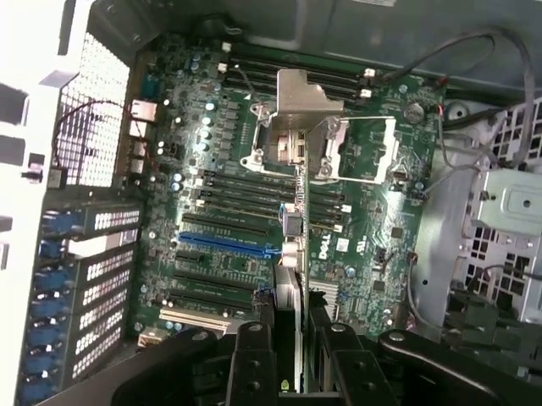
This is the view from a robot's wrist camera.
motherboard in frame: Yes.
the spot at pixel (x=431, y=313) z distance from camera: 36cm.
